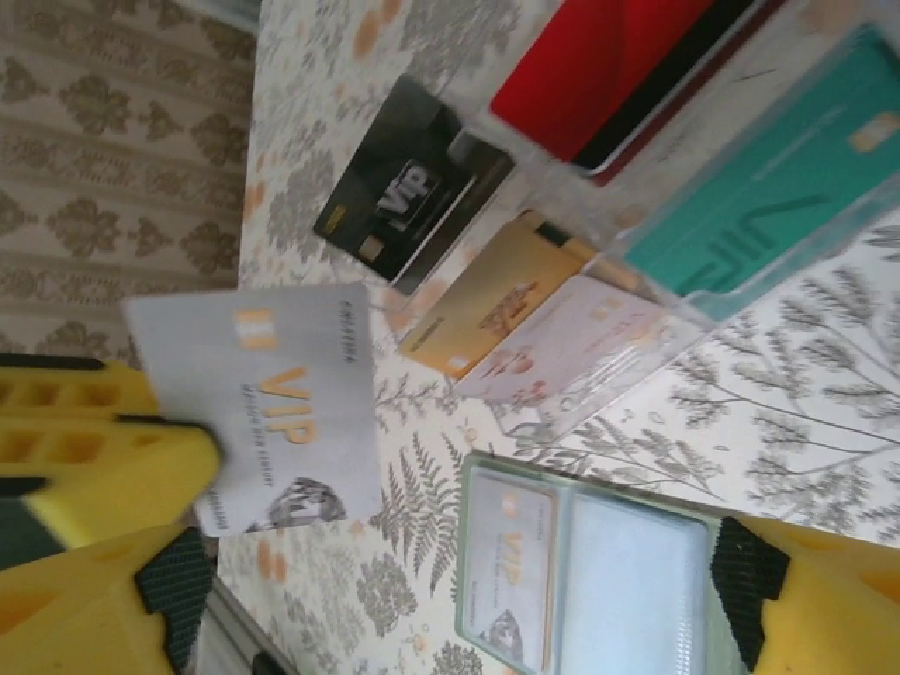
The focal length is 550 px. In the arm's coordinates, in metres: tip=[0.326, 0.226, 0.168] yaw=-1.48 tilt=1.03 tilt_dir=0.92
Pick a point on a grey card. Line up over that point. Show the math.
Grey card: at (267, 422)
Going straight down, the gripper lands at: (803, 484)
Gap right in the image ~ -0.071 m
Gap up in the image ~ 0.023 m
Image right, in the arm's axes = (cos(yaw), sin(yaw)) = (cos(-1.48), sin(-1.48)) = (0.091, -0.996)
Image up, in the arm's axes = (-sin(yaw), cos(yaw)) = (0.996, 0.091)
Move = gap right * image right + gap up * image up = -0.071 * (0.091, -0.996) + 0.023 * (0.996, 0.091) = (0.016, 0.073) m
Target = tip + move = (0.326, 0.226) + (0.016, 0.073) = (0.342, 0.299) m
Length of the move = sqrt(0.016**2 + 0.073**2) = 0.075 m
Lined up before the move (within 0.02 m)? 0.075 >= 0.02, so no
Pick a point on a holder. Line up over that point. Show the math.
Holder: at (619, 570)
Going straight down, the gripper lands at: (803, 484)
Gap right in the image ~ -0.072 m
Gap up in the image ~ -0.039 m
Image right, in the arm's axes = (cos(yaw), sin(yaw)) = (cos(-1.48), sin(-1.48)) = (0.091, -0.996)
Image up, in the arm's axes = (-sin(yaw), cos(yaw)) = (0.996, 0.091)
Move = gap right * image right + gap up * image up = -0.072 * (0.091, -0.996) + (-0.039) * (0.996, 0.091) = (-0.045, 0.068) m
Target = tip + move = (0.326, 0.226) + (-0.045, 0.068) = (0.281, 0.294) m
Length of the move = sqrt((-0.045)**2 + 0.068**2) = 0.082 m
Lined up before the move (within 0.02 m)? 0.082 >= 0.02, so no
